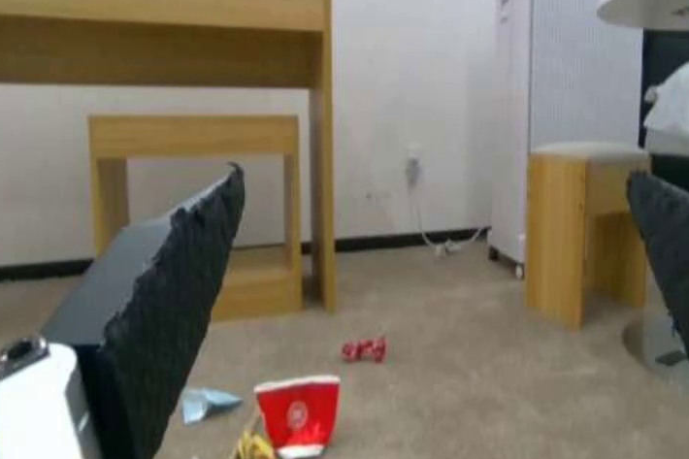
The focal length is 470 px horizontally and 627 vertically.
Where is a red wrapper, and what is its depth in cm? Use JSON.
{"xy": [300, 407], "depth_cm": 89.4}
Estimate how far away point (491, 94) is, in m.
2.374
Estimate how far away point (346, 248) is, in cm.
218.2
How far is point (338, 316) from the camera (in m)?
1.490
